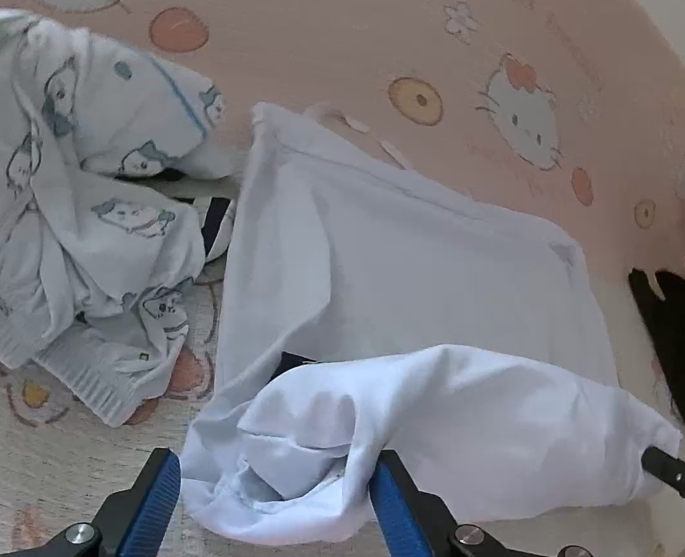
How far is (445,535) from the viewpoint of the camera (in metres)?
0.071

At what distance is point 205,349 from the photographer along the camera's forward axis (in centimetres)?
20.8

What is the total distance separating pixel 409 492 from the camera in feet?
0.288

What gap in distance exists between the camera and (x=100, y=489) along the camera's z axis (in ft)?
0.479

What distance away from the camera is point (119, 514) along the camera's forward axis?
6.6 cm

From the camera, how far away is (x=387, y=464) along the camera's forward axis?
0.101 m

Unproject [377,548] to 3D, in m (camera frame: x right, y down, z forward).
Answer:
(0.026, 0.149, 0.186)

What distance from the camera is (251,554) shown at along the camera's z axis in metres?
0.161

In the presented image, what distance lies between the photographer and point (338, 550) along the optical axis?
177 mm

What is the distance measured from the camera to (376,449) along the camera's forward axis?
4.18 inches
